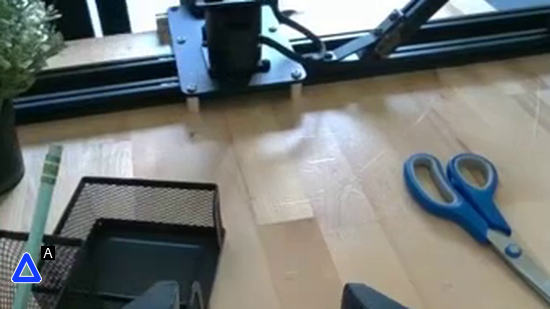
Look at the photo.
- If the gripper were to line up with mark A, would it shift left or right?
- left
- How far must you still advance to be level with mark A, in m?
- 0.146 meters
